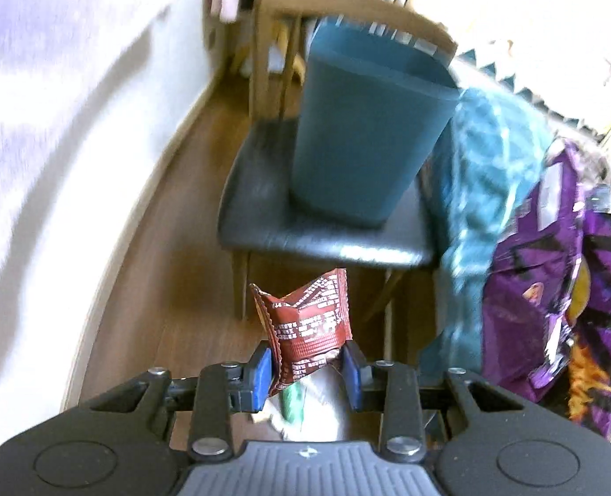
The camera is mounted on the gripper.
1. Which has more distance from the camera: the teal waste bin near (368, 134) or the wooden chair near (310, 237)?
The wooden chair.
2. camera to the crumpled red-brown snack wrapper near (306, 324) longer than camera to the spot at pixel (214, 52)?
No.
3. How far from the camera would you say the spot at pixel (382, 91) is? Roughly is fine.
Approx. 37cm.
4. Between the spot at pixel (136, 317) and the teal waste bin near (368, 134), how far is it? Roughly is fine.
Approx. 84cm.
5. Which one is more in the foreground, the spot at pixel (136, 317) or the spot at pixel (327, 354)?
The spot at pixel (327, 354).
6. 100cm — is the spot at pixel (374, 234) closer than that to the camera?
Yes.
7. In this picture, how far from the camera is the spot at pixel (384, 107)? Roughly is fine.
Approx. 39cm.
